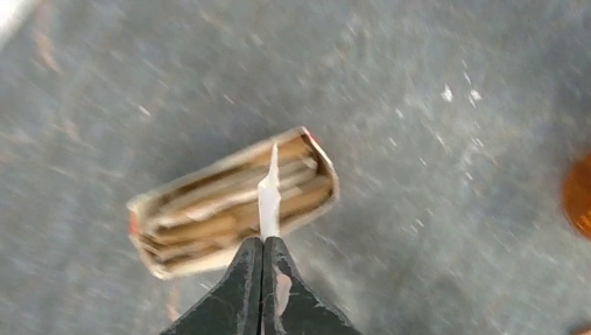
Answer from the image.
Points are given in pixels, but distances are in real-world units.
Going straight from point x=370, y=290 to point x=85, y=232 covers 10.8 in.
Along the camera's viewing axis, point x=548, y=224 is 18.3 in out.
Point x=579, y=245 sits 18.3 in from the camera.
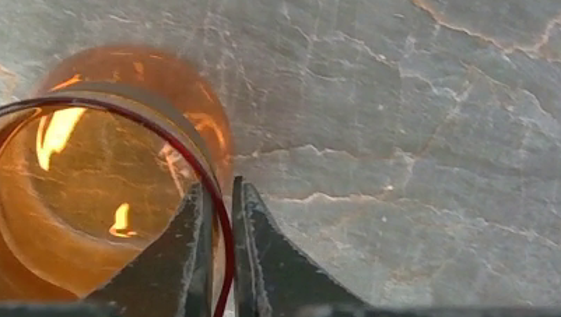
Going straight from point x=358, y=78 to point x=361, y=28 covers 0.9 in.
Along the camera's viewing axis, point x=535, y=282 is 12.0 in out.
Point x=155, y=166 sits 10.1 in from the camera.
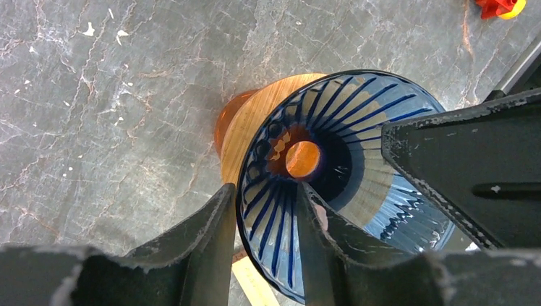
Going straight from point x=302, y=246 to point x=35, y=197 covers 10.3 in.
Along the camera's viewing axis, point x=295, y=43 is 11.9 in out.
Point x=221, y=25 sits 11.1 in from the camera.
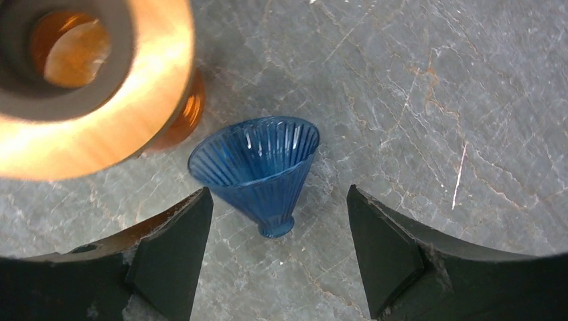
Going straight from point x=399, y=18 to point x=471, y=178 covers 6.8 in.
Along the camera's viewing axis, point x=399, y=18 is 10.3 in out.
Point x=236, y=251 sits 10.2 in from the camera.
